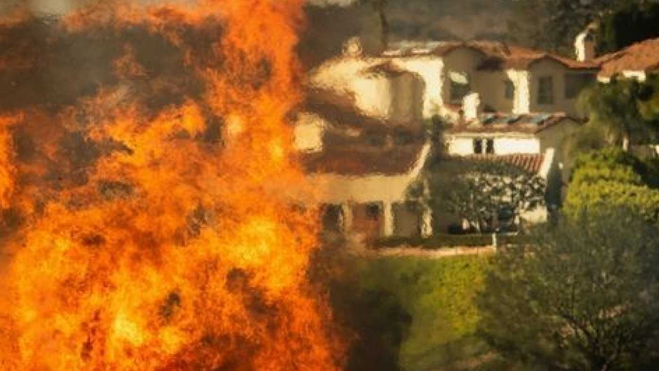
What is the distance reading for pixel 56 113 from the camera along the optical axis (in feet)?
136

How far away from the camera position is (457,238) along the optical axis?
191 feet

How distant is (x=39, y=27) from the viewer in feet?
119

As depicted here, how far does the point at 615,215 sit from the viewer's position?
51.5 m

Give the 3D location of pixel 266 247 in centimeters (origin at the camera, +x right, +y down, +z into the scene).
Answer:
(-133, 131, 3378)

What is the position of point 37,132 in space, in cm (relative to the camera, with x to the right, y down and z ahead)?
(-717, -129, 3905)

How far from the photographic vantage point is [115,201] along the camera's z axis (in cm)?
3434

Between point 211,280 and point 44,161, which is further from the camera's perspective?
point 44,161

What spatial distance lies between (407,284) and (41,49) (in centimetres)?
1890

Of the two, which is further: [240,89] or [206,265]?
[240,89]

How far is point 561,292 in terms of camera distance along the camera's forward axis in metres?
48.4

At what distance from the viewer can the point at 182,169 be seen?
37.7 m

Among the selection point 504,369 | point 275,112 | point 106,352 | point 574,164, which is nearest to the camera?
point 106,352

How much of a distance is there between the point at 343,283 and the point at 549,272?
23.1 ft

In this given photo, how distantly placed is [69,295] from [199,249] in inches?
138

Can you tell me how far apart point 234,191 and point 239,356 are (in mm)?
4698

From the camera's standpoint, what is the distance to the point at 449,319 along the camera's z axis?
53683 millimetres

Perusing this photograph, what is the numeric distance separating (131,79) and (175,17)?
351 inches

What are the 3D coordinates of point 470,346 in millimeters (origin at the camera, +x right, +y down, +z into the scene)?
(4537, 5177, 51406)

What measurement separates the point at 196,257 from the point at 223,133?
704 cm

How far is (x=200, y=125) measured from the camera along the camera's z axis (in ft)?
124

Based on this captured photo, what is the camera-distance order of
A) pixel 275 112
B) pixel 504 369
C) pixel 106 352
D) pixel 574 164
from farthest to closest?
pixel 574 164, pixel 504 369, pixel 275 112, pixel 106 352

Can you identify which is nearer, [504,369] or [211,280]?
[211,280]
